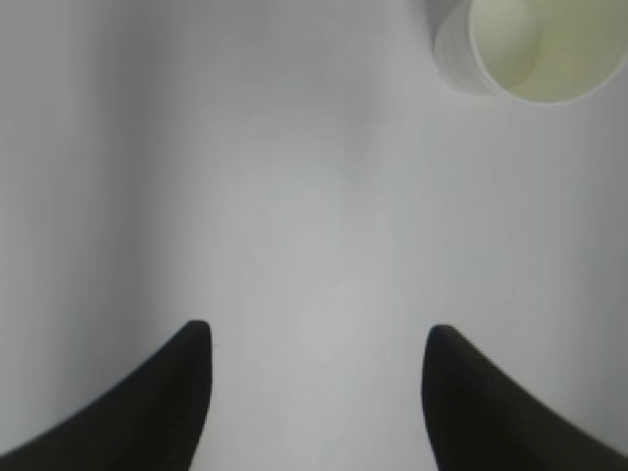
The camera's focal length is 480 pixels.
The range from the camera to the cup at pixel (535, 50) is 29.4 cm.
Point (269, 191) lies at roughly 30.3 cm from the camera.
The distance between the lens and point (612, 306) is 32.4 cm.
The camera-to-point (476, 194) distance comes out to 30.9 cm.
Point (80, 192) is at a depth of 29.8 cm.
